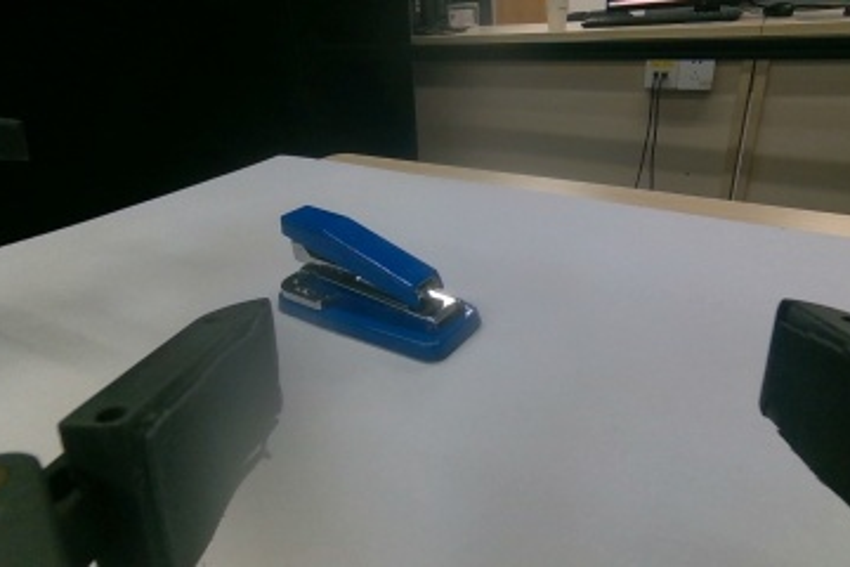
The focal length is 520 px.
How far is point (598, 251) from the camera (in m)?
0.374
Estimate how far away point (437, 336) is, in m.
0.275
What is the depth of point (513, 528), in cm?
18.5
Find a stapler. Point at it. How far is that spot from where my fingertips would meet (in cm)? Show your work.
Where the fingertips would meet: at (512, 312), depth ≈ 11.2 cm
Stapler: at (362, 289), depth ≈ 30.4 cm
Ahead = object depth - fingertip depth = 30.4 - 11.2 = 19.2 cm
Right of the fingertips ≈ -7.3 cm
Down from the fingertips ≈ -0.3 cm
Distance = √(ahead² + right² + down²) = √(19.2² + (-7.3)² + (-0.3)²) = 20.5 cm
